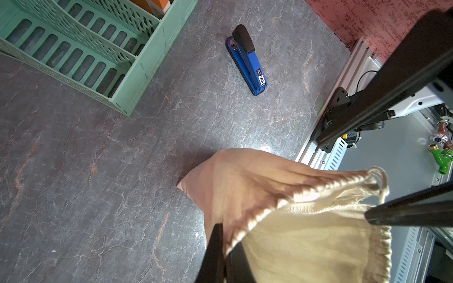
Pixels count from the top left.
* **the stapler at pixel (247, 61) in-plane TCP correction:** Right: 5.6 centimeters, up: 7.4 centimeters
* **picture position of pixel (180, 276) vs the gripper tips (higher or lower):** Lower
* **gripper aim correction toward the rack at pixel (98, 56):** Left: 26.3 centimeters, up: 8.4 centimeters
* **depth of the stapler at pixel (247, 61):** 38.7 centimeters
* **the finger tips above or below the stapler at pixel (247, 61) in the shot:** Below
